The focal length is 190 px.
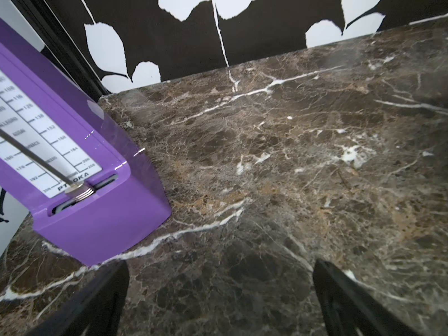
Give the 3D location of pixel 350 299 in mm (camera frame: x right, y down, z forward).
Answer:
(46, 45, 71)

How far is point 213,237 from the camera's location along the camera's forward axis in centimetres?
17.5

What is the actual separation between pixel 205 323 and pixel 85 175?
0.146m

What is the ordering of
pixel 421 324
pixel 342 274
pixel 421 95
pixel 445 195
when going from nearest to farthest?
pixel 342 274, pixel 421 324, pixel 445 195, pixel 421 95

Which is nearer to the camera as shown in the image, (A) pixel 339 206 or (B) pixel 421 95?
(A) pixel 339 206

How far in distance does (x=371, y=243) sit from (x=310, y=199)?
5.2cm

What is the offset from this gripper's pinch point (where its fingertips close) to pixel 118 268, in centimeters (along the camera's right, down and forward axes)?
(-5.1, -0.2, -0.3)

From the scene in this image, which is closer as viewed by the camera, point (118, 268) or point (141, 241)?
point (118, 268)

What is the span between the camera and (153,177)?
208 millimetres

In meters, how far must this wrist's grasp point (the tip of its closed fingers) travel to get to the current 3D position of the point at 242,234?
0.078

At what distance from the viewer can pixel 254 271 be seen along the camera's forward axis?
153mm

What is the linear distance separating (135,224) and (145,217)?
0.036 feet

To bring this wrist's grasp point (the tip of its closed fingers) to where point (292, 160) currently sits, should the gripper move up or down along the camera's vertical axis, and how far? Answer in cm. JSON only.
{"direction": "up", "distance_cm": 5.5}

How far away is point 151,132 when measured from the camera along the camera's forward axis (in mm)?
287

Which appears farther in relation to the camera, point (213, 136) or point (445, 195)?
point (213, 136)

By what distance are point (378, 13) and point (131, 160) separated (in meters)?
0.481

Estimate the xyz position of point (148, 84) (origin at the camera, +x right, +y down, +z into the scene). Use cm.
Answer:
(-17.0, -17.6, 41.8)

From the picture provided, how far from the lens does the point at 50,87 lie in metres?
0.129

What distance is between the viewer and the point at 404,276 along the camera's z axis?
0.439ft

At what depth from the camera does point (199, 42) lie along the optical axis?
0.367 metres

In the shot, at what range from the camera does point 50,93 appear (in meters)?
0.129

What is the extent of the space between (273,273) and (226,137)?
0.155 metres

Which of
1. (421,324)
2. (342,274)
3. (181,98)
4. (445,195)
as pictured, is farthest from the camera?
(181,98)

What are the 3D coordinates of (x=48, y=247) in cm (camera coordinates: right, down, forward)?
(-19.0, 8.0, 20.3)

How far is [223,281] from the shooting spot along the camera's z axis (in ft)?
0.502

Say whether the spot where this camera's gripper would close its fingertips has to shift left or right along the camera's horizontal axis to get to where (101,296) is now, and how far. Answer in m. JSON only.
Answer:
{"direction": "left", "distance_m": 0.051}

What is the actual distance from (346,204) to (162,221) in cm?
17.4
